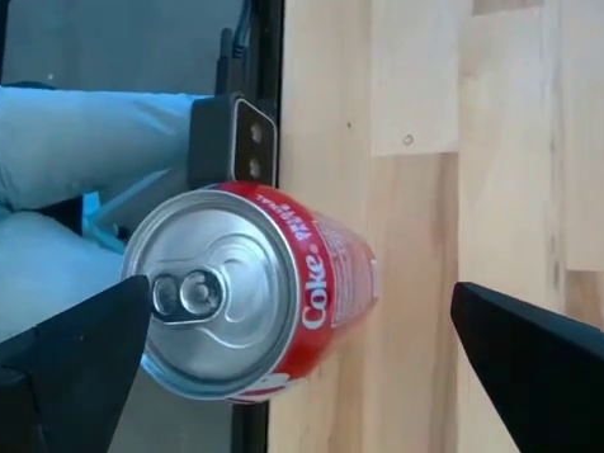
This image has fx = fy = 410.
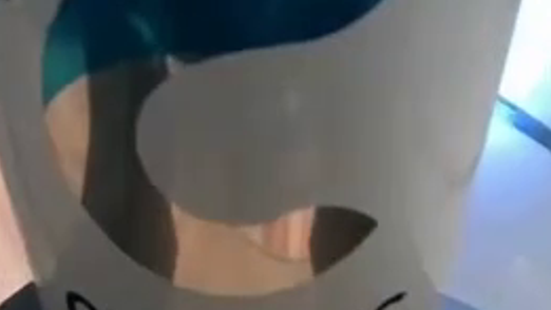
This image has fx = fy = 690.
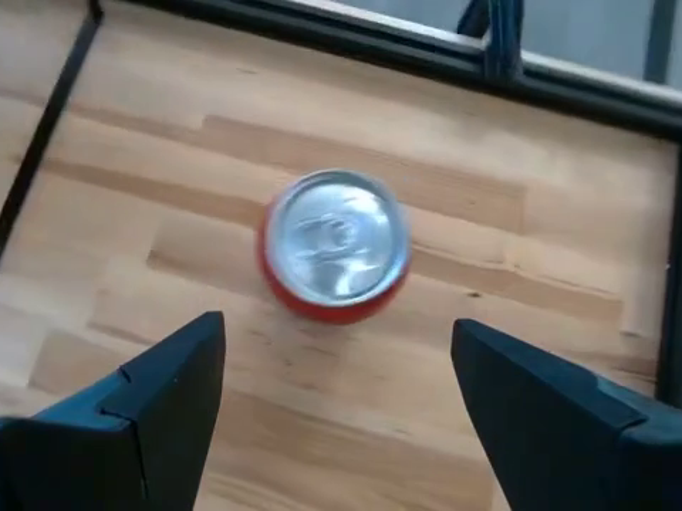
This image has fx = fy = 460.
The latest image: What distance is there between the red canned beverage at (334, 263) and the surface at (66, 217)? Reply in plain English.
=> The surface at (66, 217) lies at a distance from the red canned beverage at (334, 263) of about 0.216 meters.
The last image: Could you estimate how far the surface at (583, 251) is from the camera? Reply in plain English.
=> The surface at (583, 251) lies at roughly 0.318 meters from the camera.
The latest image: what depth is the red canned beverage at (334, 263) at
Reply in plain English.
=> Along the camera's viewing axis, the red canned beverage at (334, 263) is 0.174 meters out.
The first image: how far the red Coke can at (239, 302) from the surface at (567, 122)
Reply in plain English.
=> Going straight from the red Coke can at (239, 302) to the surface at (567, 122) covers 0.180 meters.
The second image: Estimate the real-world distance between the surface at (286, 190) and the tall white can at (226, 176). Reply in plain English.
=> The tall white can at (226, 176) lies at a distance from the surface at (286, 190) of about 0.005 meters.
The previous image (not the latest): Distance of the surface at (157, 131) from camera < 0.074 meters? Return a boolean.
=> true
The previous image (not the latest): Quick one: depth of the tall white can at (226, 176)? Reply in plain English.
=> The depth of the tall white can at (226, 176) is 0.059 meters.
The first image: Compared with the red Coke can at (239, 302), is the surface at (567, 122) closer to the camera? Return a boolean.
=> false
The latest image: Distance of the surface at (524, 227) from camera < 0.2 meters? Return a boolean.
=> false
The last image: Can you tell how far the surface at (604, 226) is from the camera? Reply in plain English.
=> The range from the camera to the surface at (604, 226) is 0.324 meters.
